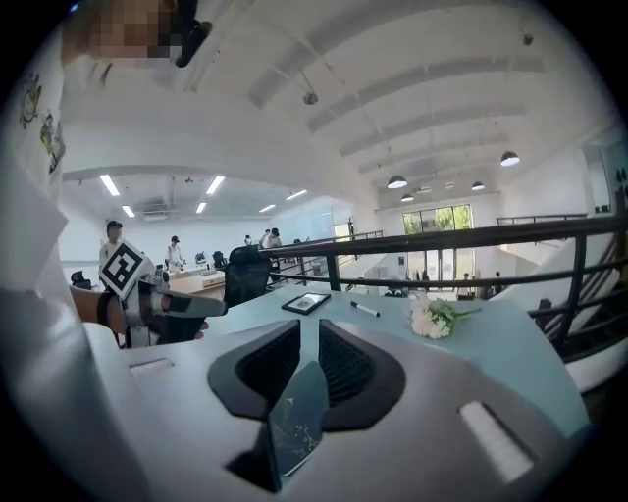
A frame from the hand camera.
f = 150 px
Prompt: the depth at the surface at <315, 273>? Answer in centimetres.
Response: About 395.1 cm.

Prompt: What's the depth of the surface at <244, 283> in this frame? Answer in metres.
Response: About 1.215 m.

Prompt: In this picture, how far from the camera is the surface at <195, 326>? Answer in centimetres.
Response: I'd say 15.5 cm.

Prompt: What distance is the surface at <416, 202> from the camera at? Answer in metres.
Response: Estimated at 5.045 m.

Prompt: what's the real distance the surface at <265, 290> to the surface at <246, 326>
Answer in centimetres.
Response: Straight line: 68.6 cm.

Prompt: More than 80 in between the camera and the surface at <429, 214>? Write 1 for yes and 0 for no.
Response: 1

